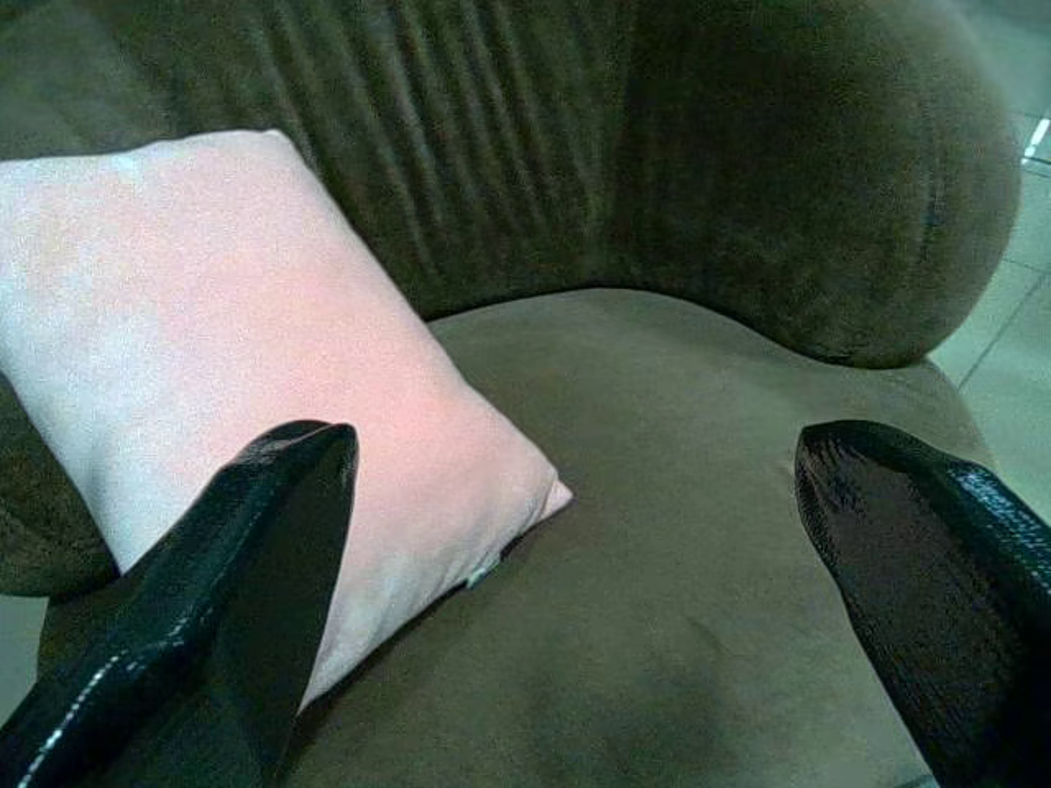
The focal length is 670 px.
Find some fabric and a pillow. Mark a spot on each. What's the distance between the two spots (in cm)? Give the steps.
Fabric: pixel (662, 639), depth ≈ 42.1 cm
Pillow: pixel (194, 302), depth ≈ 41.2 cm
Offset across the image ≈ 35.9 cm
Depth offset = 42.1 − 41.2 = 0.9 cm
Total distance = √(offset across the image² + depth offset²) = √(35.9² + 0.9²) = 35.9 cm
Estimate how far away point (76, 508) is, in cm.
44.8
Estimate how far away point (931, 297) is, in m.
0.495
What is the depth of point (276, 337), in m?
0.413
